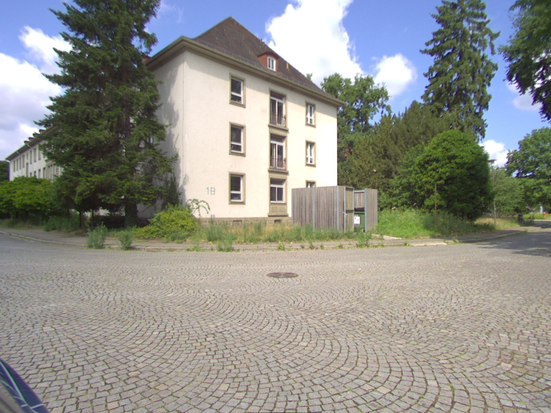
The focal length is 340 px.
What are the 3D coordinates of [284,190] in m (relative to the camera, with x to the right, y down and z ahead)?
(0.77, -1.33, 28.70)

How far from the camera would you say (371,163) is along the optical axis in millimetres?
33248

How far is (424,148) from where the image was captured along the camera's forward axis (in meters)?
27.7

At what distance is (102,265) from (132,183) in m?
9.73

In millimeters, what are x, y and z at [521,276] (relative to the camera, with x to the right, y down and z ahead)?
(5474, 1510, 7566)

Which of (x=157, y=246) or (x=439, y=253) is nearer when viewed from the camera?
(x=439, y=253)

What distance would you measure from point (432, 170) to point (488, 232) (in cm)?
543

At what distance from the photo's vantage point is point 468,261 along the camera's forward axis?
32.3 feet

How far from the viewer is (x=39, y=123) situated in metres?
20.0

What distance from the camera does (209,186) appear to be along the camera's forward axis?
23293 mm

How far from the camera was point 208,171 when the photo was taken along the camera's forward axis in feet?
76.4

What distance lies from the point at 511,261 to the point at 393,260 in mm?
3374

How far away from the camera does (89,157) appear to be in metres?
19.3

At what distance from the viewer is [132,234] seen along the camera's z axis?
18222 millimetres

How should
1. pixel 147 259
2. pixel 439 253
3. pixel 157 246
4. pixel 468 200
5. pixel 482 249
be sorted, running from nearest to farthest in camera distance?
1. pixel 147 259
2. pixel 439 253
3. pixel 482 249
4. pixel 157 246
5. pixel 468 200

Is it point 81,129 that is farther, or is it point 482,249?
point 81,129

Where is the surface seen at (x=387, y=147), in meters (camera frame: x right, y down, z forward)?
(11.25, -5.75, 34.12)

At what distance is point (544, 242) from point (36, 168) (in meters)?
61.2

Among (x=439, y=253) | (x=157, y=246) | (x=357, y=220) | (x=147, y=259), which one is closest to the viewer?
(x=147, y=259)

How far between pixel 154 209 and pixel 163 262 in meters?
15.8

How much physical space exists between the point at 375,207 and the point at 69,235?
1977cm

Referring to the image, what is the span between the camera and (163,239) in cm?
1727

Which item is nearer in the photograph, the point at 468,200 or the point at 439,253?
the point at 439,253
